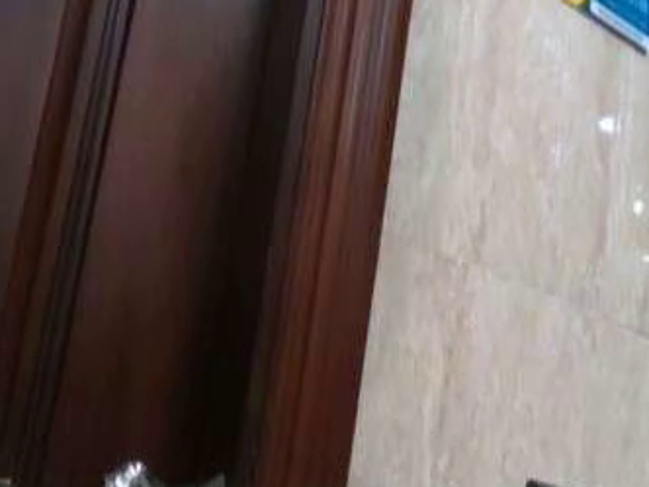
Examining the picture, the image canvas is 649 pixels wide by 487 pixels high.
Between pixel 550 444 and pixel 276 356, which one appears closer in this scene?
pixel 276 356

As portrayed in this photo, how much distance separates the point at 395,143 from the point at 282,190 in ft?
0.309

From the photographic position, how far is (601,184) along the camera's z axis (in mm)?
571

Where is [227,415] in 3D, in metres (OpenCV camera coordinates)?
(-0.068, 0.092, 0.451)

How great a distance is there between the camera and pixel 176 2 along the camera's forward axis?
1.710 ft

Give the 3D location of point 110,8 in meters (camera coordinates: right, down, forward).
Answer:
(-0.165, -0.135, 0.503)

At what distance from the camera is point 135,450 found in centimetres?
47.3

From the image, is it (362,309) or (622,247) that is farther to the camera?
(622,247)

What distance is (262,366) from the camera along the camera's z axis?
430 mm

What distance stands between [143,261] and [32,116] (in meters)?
0.111

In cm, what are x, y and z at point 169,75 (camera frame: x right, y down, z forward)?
(-12.2, -9.9, 51.3)

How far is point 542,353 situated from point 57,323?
1.249 feet

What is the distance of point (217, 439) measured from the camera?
45.7 cm

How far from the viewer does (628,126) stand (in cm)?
59.4

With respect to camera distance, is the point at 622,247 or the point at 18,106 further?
the point at 622,247

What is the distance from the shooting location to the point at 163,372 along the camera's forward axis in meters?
0.485

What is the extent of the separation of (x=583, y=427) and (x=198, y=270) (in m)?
0.338

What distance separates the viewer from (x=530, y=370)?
51.6 cm

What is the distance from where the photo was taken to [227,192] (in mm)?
515

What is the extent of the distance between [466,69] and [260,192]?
18.6 centimetres

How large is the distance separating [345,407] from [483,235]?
170 millimetres
